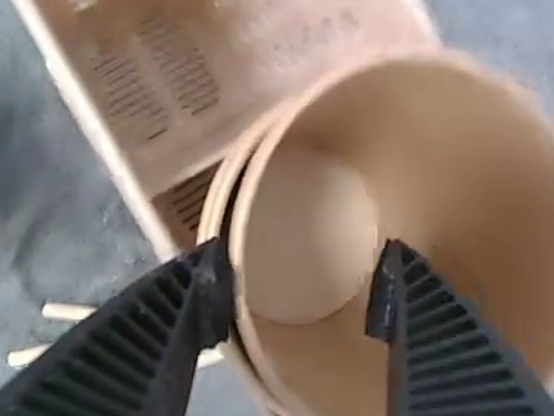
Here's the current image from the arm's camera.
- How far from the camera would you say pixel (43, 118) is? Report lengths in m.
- Approximately 0.283 m
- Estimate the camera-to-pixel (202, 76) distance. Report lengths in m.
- Approximately 0.321 m
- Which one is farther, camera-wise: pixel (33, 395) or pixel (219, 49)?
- Pixel (219, 49)
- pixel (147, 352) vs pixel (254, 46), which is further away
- Pixel (254, 46)
